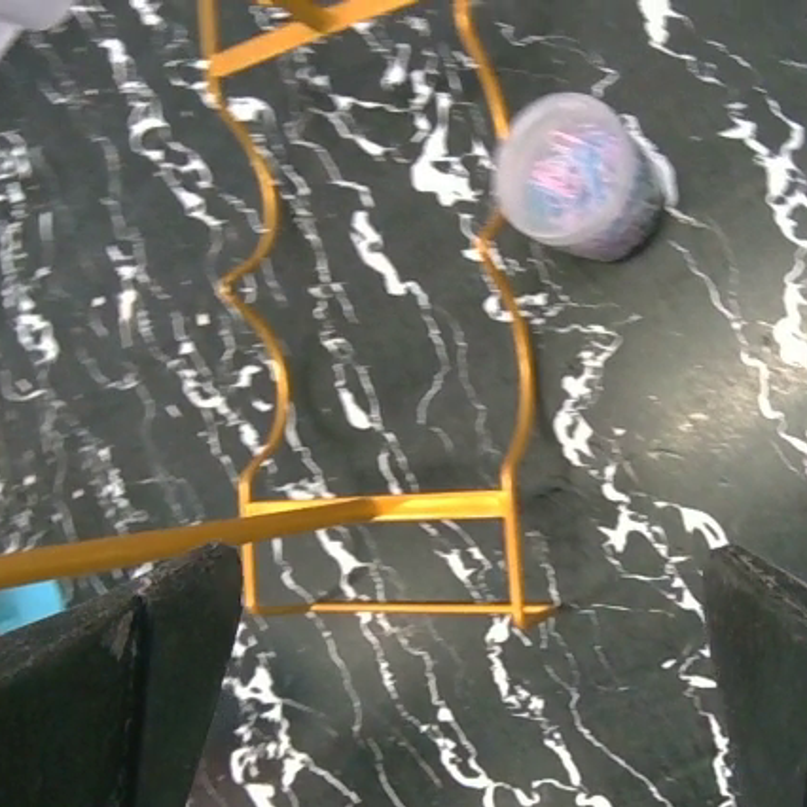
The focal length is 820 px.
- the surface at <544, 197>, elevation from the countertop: 5 cm
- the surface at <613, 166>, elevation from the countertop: 5 cm
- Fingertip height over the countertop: 24 cm
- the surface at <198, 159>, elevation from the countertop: 0 cm
